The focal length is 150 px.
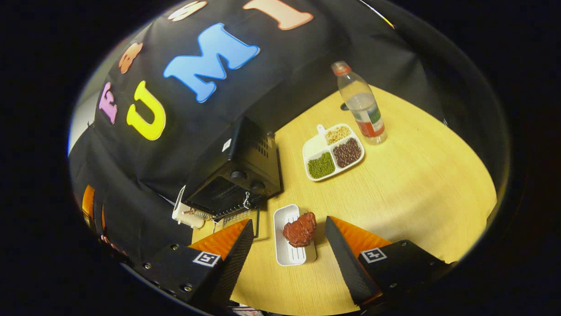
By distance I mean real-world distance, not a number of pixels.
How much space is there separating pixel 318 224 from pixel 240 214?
0.969 ft

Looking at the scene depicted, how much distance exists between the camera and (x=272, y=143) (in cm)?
53.7

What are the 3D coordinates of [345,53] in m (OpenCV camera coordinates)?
(0.257, -0.476, 0.402)

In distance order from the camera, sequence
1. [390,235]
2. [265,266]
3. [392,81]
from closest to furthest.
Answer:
[390,235] < [265,266] < [392,81]

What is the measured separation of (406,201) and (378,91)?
42.4 cm

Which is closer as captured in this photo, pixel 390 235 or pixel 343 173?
pixel 390 235

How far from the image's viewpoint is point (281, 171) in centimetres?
48.2

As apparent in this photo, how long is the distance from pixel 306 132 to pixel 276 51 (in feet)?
1.230

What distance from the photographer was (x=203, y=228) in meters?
0.605

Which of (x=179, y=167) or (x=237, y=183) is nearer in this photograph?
(x=237, y=183)

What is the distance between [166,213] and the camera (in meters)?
0.693

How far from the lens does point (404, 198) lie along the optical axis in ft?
0.622

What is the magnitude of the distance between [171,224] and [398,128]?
130.6cm

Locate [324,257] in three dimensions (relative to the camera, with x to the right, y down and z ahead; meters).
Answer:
(0.085, 0.225, 0.218)

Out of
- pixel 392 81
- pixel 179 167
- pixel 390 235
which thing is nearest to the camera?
pixel 390 235

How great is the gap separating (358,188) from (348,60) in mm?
555

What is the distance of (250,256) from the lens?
0.336m

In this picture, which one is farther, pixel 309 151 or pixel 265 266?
pixel 309 151

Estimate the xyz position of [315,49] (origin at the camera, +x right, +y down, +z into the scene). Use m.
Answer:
(0.128, -0.468, 0.402)

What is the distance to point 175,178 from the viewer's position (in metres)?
0.790

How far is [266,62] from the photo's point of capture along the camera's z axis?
440 millimetres

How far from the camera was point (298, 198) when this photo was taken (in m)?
0.365

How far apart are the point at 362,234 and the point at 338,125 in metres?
0.376
